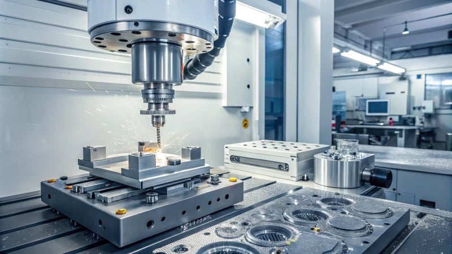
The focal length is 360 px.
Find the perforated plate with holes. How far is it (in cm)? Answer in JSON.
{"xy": [150, 30], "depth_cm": 84.3}
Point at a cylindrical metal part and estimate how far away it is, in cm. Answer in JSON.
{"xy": [157, 62], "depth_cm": 90.4}
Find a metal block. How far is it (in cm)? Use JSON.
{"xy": [140, 210], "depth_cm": 81.0}
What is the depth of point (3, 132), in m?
1.180
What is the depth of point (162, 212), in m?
0.845
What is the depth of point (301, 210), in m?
1.018
